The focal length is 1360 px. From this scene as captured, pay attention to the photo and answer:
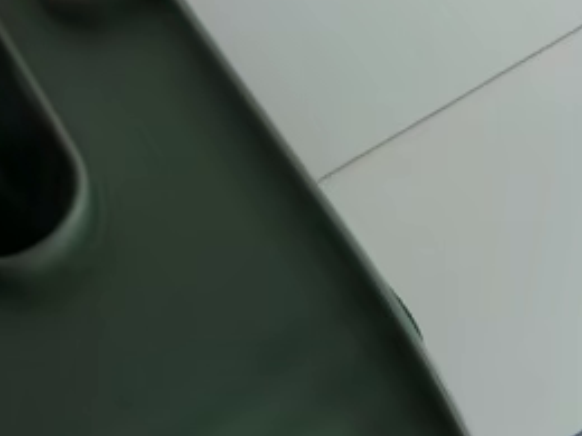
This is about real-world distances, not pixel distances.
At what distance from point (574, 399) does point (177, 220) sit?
0.630 meters

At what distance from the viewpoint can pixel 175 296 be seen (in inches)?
9.80

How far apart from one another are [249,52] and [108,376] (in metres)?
0.279

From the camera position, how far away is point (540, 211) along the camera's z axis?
0.676m

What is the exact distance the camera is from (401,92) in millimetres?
565

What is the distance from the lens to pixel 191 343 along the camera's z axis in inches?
9.66

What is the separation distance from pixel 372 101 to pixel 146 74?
0.298m

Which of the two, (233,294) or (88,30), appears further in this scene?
(88,30)

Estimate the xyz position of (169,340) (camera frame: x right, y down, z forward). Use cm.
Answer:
(-2.2, 2.2, 24.6)

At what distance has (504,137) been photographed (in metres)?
0.621

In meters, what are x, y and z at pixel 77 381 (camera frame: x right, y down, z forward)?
(-0.039, 0.030, 0.247)

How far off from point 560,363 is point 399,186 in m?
0.243

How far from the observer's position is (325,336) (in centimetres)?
24.2

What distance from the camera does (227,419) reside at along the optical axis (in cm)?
24.2

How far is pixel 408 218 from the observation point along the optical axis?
628 millimetres

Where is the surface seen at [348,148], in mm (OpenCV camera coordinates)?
(24, -29, 574)

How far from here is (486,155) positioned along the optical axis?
62.2cm

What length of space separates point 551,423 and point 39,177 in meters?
0.641
